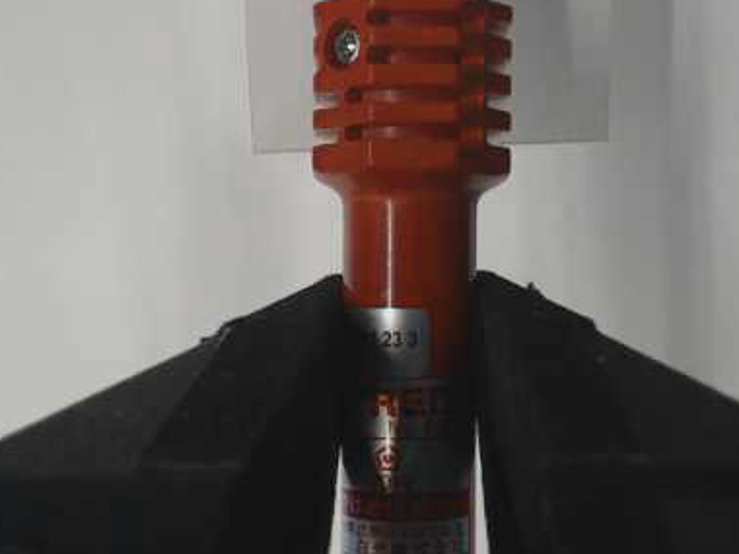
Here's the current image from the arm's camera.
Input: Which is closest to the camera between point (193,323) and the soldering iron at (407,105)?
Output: The soldering iron at (407,105)
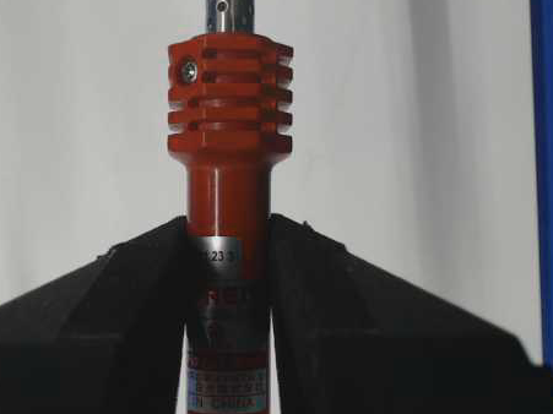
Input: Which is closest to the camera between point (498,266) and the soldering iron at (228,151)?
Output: The soldering iron at (228,151)
